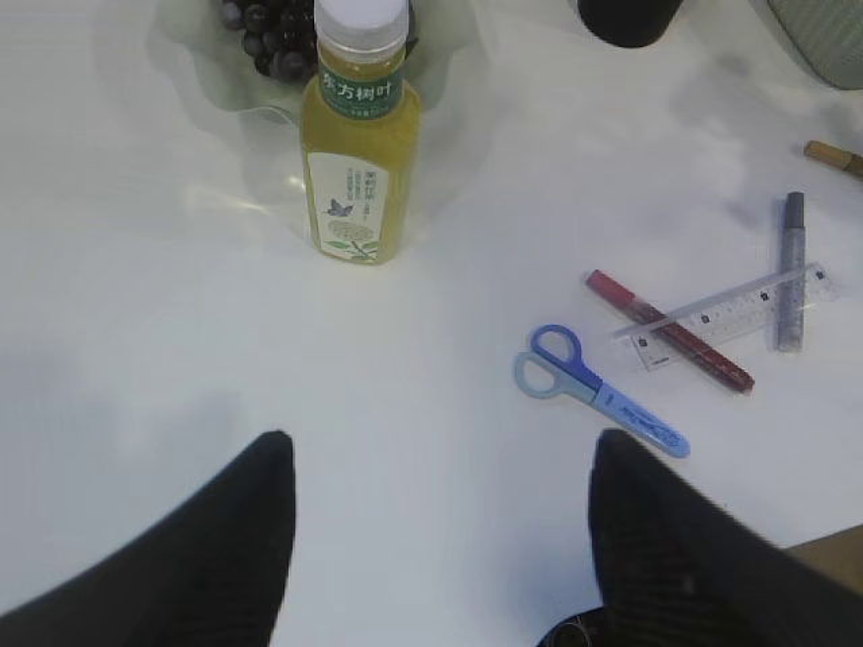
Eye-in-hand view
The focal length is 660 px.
| sideways offset of the ruler from fingertips (inches) | right: 8.3 |
| end effector tip to the bottle @ (360, 107) distance (inches) | 9.2 |
| distance from camera to the ruler (inches) | 18.4 |
